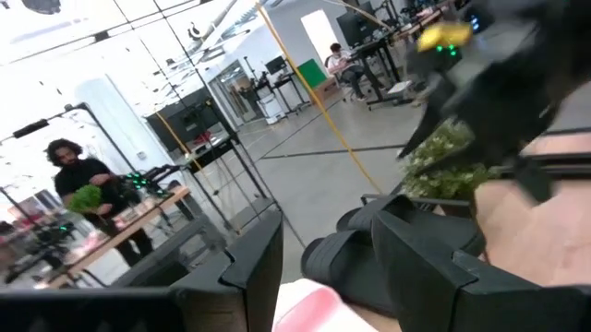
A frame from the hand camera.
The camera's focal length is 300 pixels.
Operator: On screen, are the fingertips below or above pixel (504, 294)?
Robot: above
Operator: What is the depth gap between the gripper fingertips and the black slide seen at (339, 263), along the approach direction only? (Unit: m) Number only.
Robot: 0.252
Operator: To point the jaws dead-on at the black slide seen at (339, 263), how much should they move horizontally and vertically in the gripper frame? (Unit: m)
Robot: 0.047 to the right / 0.212 down
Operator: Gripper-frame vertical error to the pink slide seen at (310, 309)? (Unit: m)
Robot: 0.241 down
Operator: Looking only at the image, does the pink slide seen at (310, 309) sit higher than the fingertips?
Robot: no
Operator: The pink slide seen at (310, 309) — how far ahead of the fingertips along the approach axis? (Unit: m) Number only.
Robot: 0.198
